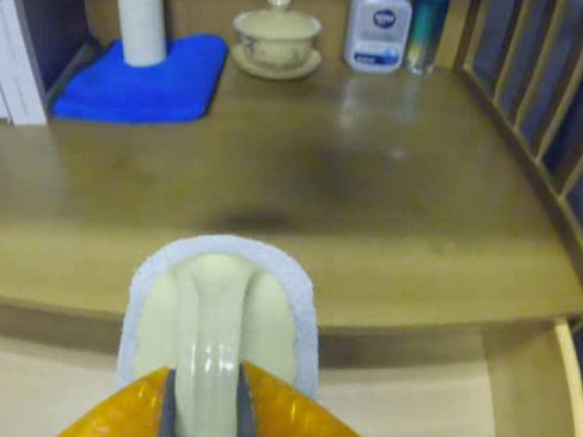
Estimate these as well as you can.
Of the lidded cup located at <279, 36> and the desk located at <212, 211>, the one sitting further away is the lidded cup.
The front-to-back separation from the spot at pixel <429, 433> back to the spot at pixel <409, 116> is 9.7 cm.
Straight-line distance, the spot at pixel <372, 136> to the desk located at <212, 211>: 16.2 cm.
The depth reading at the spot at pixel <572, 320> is 27.4 cm.
